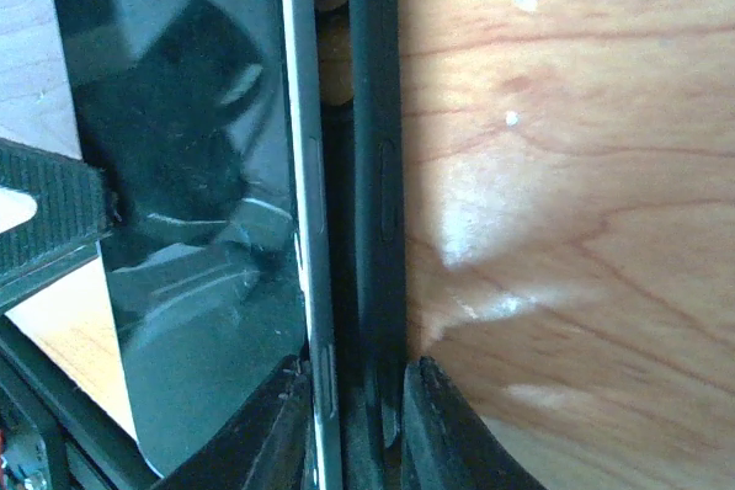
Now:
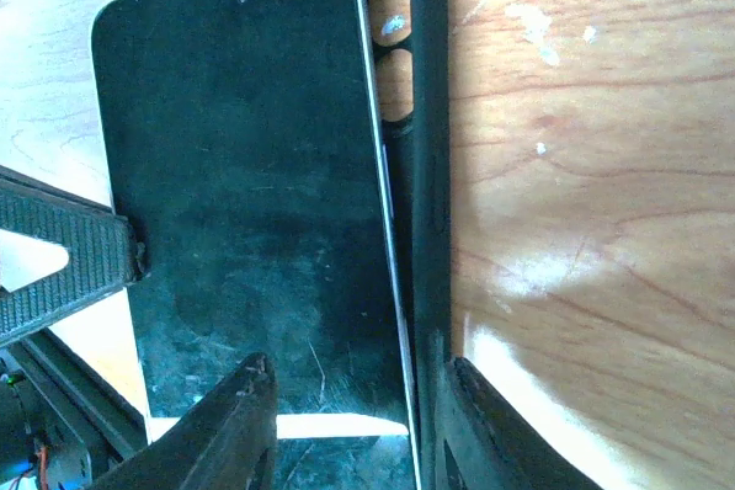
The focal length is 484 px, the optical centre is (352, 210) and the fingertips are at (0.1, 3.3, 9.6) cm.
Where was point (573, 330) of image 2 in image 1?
[545, 339]
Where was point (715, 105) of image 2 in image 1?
out of view
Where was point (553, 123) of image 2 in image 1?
[527, 87]
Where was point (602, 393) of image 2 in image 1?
[577, 411]
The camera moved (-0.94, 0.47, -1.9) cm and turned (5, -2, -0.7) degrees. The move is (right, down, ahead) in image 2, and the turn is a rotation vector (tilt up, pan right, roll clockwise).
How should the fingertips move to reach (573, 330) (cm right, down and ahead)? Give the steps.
Match in image 1: (545, 339)
Lens distortion: small
Without the rotation = (545, 339) rotated by (-5, 2, 0.7) degrees = (569, 390)
Shift in y = 390 − 330 = 60 px
Pixels from centre = 390 − 210 = 180 px
Depth = (focal length × move down − pixels from centre × move ahead) / shift = (484 × 0.47 − 180 × (-1.9)) / 60 = (227.48 − (-342)) / 60 = 569.48 / 60 = 9.5 cm
Right of the camera = (x − centre x) × depth / focal length = (573 − 352) × 9.5 / 484 = 4.3 cm
Down from the camera = (y − centre y) × depth / focal length = (330 − 210) × 9.5 / 484 = 2.4 cm
From the fingertips = (right, down, depth) − fingertips = (4.3, 2.4, 9.5) − (0.1, 3.3, 9.6) = (4.2, -0.9, -0.1) cm
Between the fingers? maybe
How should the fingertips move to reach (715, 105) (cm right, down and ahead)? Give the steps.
Match in image 1: out of view, so can't triangulate
Estimated depth ≈ 7.6 cm
Right of the camera = (x − centre x) × depth / focal length = (715 − 352) × 7.6 / 484 = 5.7 cm
Down from the camera = (y − centre y) × depth / focal length = (105 − 210) × 7.6 / 484 = -1.6 cm
From the fingertips = (right, down, depth) − fingertips = (5.7, -1.6, 7.6) − (0.1, 3.3, 9.6) = (5.6, -4.9, -2.0) cm
Between the fingers? no
